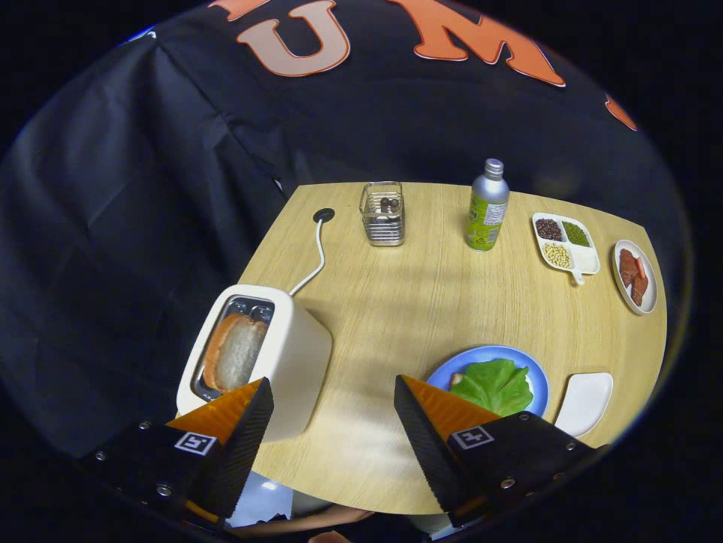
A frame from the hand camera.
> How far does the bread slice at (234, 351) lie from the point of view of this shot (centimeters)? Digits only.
22.5
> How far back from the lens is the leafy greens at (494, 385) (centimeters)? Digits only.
26.9
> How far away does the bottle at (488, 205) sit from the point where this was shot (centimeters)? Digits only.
33.7
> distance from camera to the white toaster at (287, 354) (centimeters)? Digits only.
24.0
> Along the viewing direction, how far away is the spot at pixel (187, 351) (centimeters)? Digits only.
67.8
